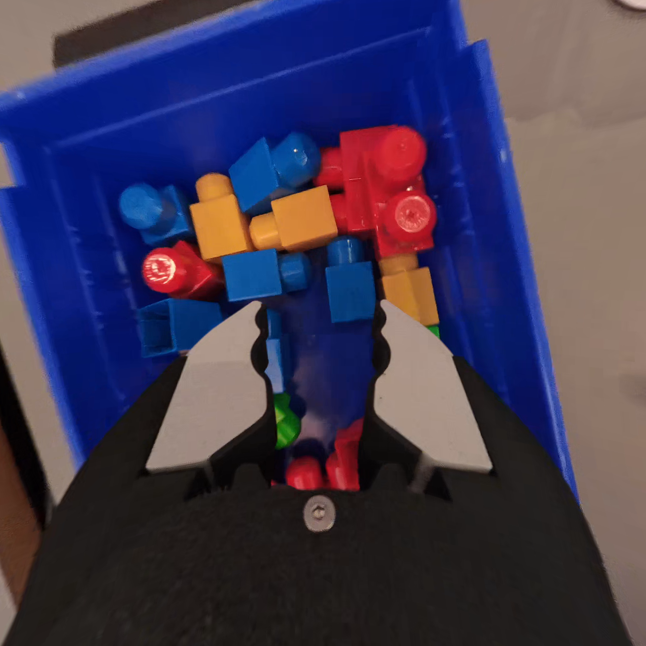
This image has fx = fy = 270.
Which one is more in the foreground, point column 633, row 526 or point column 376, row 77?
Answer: point column 376, row 77
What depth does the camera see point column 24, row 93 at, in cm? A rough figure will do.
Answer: 12
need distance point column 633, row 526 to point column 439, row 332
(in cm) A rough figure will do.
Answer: 23
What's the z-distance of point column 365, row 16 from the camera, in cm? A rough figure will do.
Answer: 12
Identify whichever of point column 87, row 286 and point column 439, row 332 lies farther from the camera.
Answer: point column 439, row 332
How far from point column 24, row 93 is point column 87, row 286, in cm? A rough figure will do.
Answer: 8
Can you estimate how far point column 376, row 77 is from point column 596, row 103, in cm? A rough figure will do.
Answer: 17
